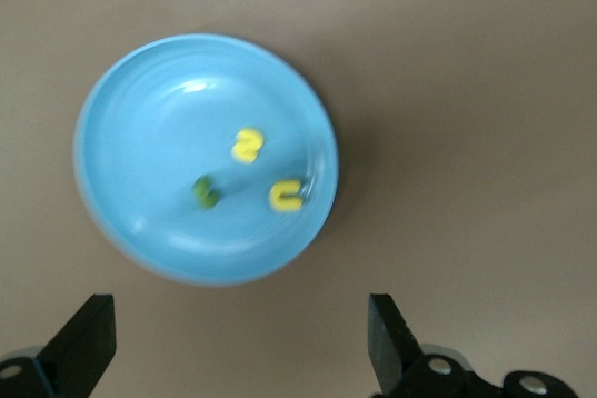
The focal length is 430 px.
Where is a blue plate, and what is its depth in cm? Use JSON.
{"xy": [161, 121], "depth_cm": 33.6}
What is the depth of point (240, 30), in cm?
31.8
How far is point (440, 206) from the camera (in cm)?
34.8
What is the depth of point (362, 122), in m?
0.332
